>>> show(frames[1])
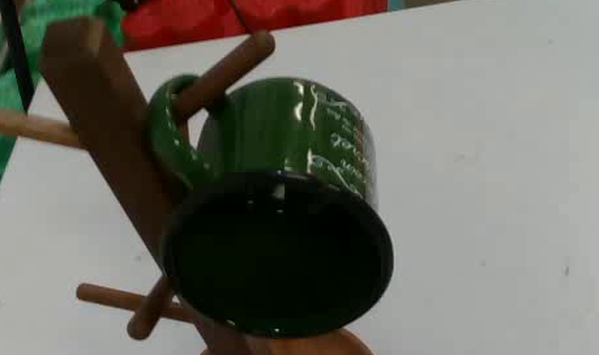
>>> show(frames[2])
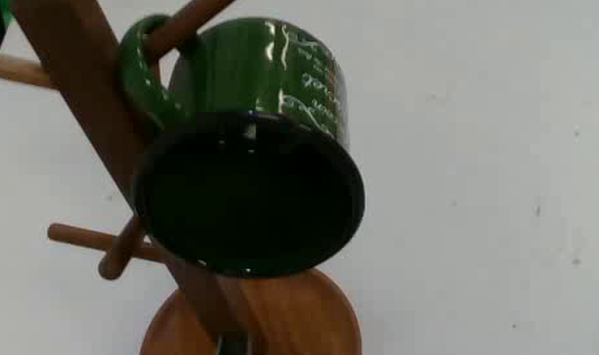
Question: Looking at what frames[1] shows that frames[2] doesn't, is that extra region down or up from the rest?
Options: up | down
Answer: up

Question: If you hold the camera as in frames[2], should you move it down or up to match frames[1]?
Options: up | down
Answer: up

